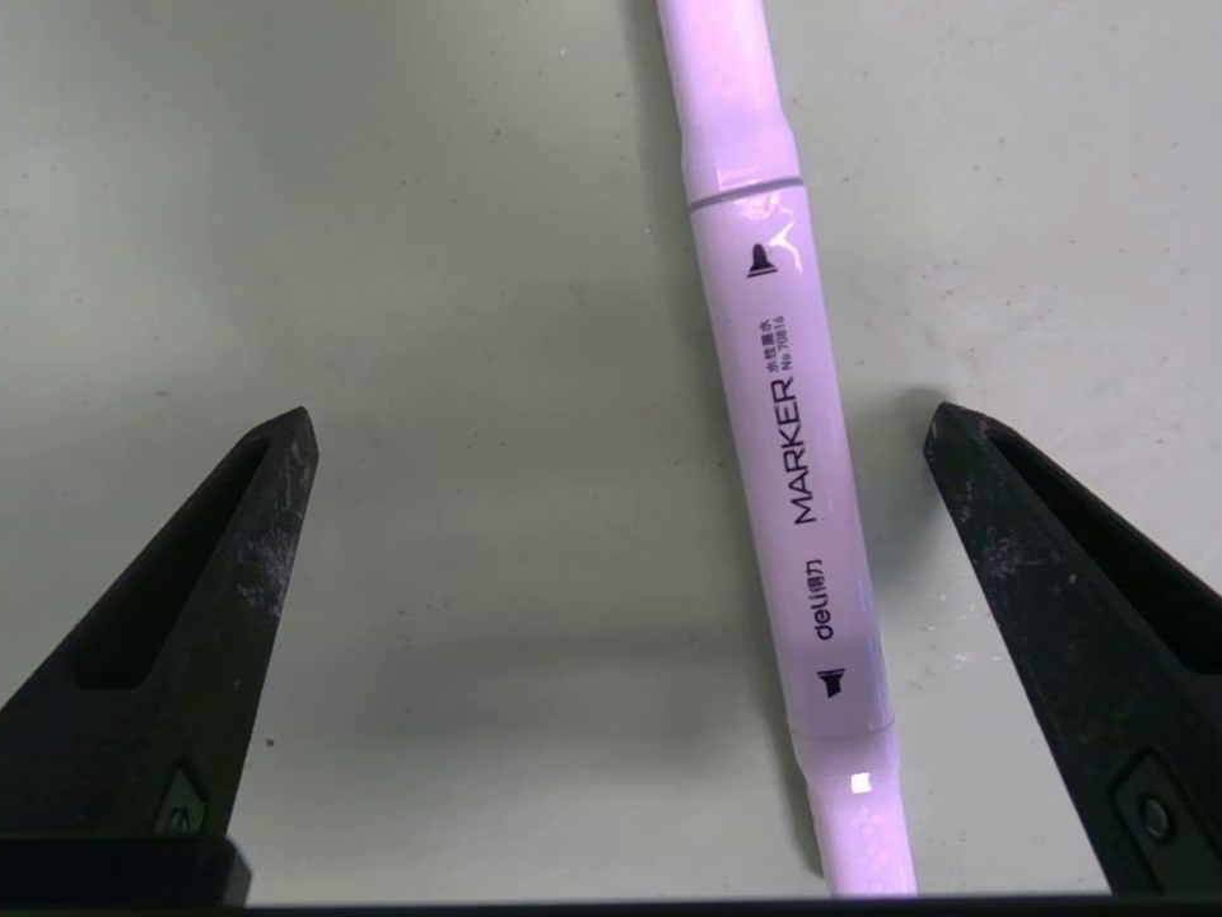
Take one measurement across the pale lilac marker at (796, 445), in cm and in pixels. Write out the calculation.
Physical size ≈ 1.6 cm
Edges: (736, 455), (846, 437)
Size in pixels = √((846 - 736)² + (455 - 437)²) = 111 px
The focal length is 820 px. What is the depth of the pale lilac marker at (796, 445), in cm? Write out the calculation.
Distance = focal length · physical size / size in pixels = 820 · 1.6 / 111 = 11.8 cm
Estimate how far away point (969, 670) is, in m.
0.134
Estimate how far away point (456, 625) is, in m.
0.142
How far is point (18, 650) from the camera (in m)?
0.151
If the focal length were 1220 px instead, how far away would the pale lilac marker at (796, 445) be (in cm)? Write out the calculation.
Distance = focal length · physical size / size in pixels = 1220 · 1.6 / 111 = 17.6 cm
